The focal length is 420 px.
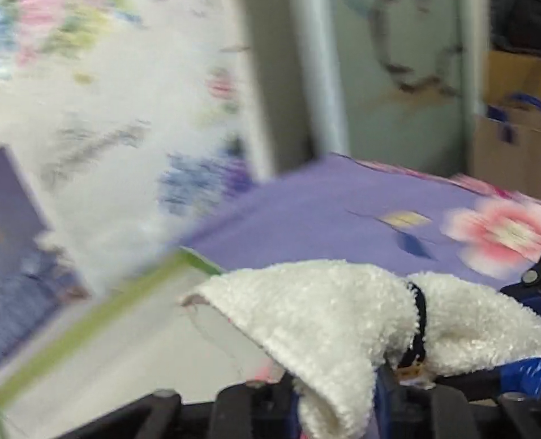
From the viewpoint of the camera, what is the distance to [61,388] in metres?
0.378

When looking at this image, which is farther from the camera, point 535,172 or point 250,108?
point 535,172

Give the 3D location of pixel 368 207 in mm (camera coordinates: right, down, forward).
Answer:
(135, -17, 571)

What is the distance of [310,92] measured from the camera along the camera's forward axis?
72.3 cm

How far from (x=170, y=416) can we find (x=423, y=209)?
0.513m

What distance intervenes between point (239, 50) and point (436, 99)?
0.701 metres

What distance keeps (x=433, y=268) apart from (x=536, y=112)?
0.950 metres

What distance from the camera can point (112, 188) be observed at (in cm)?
48.3

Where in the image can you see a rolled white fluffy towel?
(336,322)

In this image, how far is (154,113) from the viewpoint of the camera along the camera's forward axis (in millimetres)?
499

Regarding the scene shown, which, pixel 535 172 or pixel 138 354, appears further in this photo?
pixel 535 172

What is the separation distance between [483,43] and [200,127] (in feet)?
3.481

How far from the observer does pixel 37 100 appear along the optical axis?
1.277 ft

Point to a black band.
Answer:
(419, 335)

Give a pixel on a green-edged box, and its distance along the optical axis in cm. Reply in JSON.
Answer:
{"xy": [121, 300], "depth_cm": 41.6}

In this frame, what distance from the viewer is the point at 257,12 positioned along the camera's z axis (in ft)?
5.508

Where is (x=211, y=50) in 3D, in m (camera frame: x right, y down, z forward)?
(-0.087, -0.230, 0.539)

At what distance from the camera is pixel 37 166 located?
40.8 cm

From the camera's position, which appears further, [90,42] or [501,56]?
[501,56]

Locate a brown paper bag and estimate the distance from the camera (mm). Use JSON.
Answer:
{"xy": [535, 154], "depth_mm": 1015}

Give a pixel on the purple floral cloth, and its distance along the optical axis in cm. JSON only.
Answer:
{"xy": [336, 205], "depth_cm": 58.6}

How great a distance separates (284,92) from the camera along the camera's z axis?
1.866 meters
